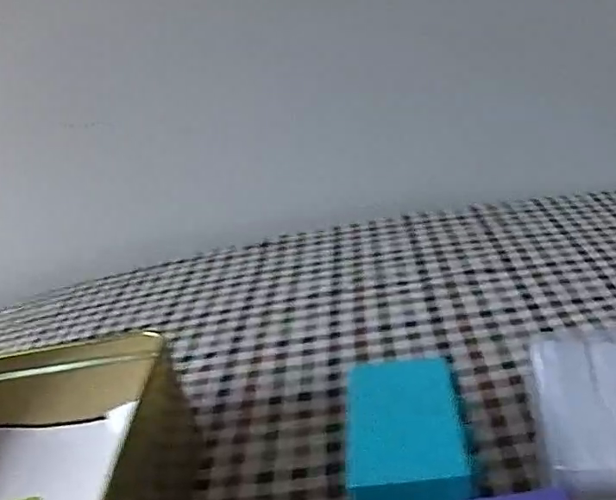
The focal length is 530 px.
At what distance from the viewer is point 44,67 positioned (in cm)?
37.4

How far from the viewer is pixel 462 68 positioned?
382 mm

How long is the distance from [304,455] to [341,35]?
11.86 inches

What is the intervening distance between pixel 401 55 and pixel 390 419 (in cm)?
29.8

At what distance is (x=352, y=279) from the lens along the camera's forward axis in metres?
0.333

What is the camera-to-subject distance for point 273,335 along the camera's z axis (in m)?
0.290

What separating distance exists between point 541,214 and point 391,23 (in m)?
0.188

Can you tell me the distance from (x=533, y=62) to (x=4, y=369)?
41.5cm

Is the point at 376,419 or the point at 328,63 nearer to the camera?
the point at 376,419

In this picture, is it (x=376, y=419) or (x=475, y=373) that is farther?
(x=475, y=373)

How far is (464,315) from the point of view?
0.273m

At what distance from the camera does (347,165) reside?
0.414 metres

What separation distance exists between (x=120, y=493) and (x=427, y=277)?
22.9cm

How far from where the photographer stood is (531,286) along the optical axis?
0.949 ft

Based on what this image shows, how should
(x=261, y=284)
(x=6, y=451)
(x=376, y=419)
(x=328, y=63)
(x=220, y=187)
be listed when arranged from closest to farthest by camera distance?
(x=376, y=419), (x=6, y=451), (x=261, y=284), (x=328, y=63), (x=220, y=187)

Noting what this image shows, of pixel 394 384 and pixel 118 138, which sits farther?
pixel 118 138

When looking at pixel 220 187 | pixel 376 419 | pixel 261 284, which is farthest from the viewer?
pixel 220 187

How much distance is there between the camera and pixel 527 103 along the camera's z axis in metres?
0.392

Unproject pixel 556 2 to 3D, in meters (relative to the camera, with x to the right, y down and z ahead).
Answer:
(0.185, -0.210, 0.357)

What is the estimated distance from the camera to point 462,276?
314 millimetres

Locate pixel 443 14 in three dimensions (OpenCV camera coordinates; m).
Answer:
(0.094, -0.185, 0.366)

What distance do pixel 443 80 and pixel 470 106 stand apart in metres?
0.030

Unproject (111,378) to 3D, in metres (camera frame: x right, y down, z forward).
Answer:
(-0.090, 0.054, 0.223)
